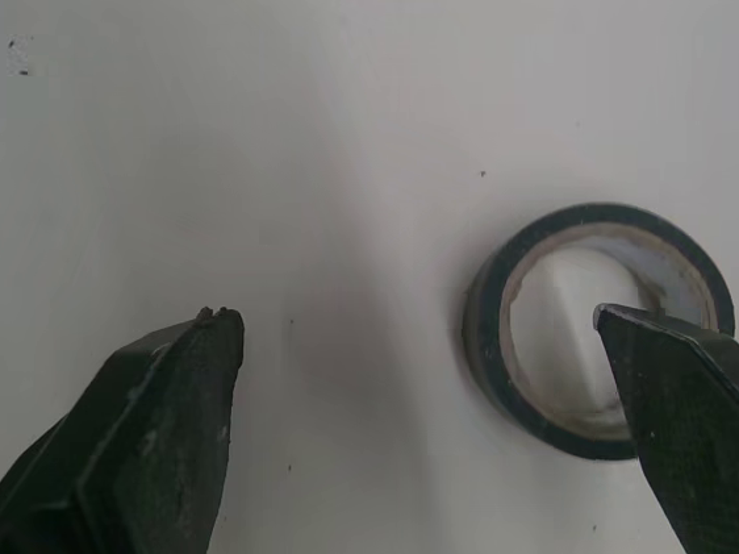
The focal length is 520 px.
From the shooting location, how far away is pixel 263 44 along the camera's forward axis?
11.8 cm

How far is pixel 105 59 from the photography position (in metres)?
0.115

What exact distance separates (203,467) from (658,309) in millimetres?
96

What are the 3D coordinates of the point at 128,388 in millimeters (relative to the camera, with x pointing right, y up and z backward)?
(-29, -13, -63)

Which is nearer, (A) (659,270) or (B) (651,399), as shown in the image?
(B) (651,399)

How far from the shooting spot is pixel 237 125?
0.376 feet

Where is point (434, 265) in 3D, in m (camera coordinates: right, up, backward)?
(0.014, 0.003, -0.112)

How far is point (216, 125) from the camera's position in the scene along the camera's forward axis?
114 millimetres

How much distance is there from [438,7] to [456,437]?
0.098 meters

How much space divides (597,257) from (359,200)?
0.177ft

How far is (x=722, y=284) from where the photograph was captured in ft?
0.331

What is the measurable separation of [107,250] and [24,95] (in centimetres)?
4.0

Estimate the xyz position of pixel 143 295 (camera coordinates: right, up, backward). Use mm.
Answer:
(-47, -4, -108)

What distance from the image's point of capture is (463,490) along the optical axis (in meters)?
0.107

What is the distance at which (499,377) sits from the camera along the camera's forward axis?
9.9 cm

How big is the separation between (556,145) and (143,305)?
97 mm

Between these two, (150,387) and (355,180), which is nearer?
(150,387)

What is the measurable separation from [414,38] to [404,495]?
10.2 centimetres

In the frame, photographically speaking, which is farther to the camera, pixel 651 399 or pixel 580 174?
pixel 580 174

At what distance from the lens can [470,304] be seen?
0.108 metres

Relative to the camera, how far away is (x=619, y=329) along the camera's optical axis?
91mm
